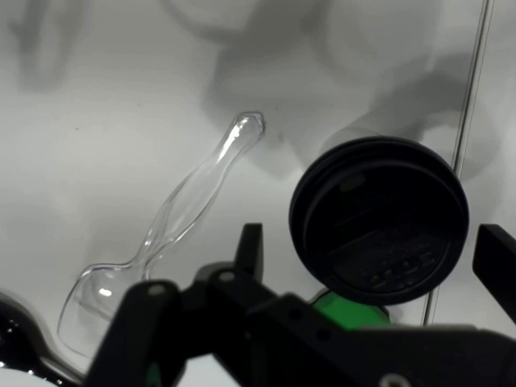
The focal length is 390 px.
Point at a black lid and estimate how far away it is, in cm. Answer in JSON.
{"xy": [379, 220], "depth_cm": 16.3}
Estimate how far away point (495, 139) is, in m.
0.259
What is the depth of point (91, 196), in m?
0.278
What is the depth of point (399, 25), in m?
0.235
